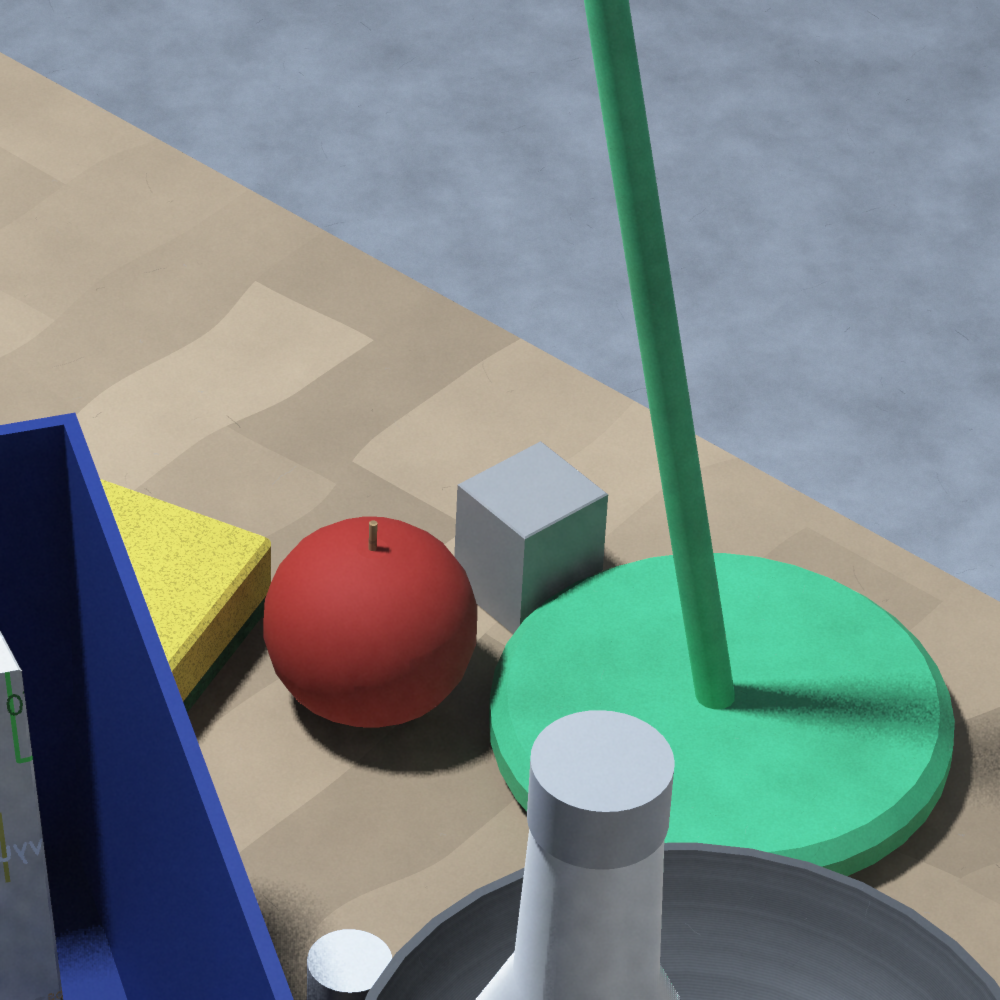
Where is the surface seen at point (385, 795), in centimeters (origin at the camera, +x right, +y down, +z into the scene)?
(-3.5, 9.0, 131.6)

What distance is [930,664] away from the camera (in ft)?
4.414

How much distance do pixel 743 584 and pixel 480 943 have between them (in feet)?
0.622

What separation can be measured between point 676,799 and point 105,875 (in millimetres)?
174

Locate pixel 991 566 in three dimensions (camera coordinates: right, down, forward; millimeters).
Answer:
(300, 41, 2652)

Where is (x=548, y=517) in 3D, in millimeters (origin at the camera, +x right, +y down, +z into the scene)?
(15, 5, 1349)

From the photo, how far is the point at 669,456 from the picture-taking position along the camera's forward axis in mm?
1263

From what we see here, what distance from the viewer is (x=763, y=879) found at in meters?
1.243

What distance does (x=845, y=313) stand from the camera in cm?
283.3

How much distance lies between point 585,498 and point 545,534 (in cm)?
1.9

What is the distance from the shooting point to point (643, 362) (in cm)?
124.6

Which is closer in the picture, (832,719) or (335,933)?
(335,933)

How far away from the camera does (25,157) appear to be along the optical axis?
1.550 metres

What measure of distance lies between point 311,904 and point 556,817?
393 mm

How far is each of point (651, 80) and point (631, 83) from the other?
1.847m

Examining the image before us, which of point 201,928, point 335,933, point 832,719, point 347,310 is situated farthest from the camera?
point 347,310

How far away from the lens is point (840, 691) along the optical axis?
4.371 ft

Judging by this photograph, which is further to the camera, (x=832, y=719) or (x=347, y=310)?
(x=347, y=310)

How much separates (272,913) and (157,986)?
9.3cm

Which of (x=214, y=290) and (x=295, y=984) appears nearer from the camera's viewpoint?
(x=295, y=984)

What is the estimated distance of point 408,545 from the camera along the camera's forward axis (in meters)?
1.313

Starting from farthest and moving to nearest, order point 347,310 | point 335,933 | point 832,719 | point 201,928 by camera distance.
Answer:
point 347,310 > point 832,719 > point 335,933 > point 201,928

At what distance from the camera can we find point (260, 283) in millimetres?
1501
